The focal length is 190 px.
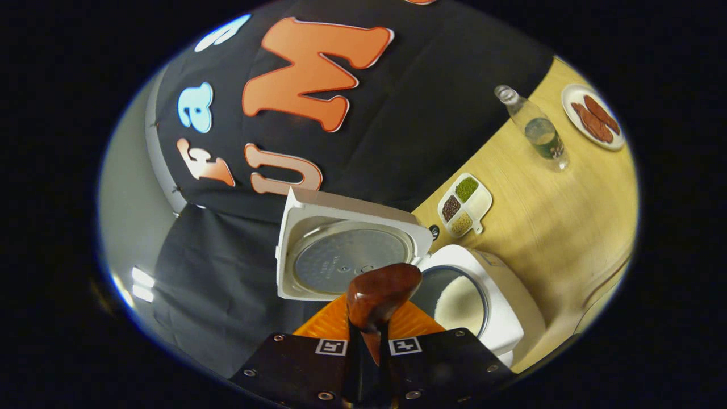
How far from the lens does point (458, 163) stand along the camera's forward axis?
19.87 inches

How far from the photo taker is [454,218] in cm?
47.2

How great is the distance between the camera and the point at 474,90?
0.29 metres

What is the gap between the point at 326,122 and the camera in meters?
0.42

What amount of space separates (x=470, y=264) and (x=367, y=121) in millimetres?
419

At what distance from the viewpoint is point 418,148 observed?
47.6 cm

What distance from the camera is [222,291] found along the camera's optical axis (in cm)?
72.8

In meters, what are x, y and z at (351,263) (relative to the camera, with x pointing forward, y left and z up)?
(0.252, 0.019, -0.091)

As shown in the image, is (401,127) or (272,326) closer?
(401,127)

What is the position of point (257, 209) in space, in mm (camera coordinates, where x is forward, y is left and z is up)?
(742, 496, -9)

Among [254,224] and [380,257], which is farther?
[254,224]

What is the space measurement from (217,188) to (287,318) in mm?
877

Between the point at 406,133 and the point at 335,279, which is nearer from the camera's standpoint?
the point at 335,279

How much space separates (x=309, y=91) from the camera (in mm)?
337

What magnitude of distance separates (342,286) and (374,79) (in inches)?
19.07

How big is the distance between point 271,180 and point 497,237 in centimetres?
71.6

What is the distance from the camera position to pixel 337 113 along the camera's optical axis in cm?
39.7

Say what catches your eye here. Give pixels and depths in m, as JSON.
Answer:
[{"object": "open rice cooker", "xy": [482, 295], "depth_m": 0.169}]
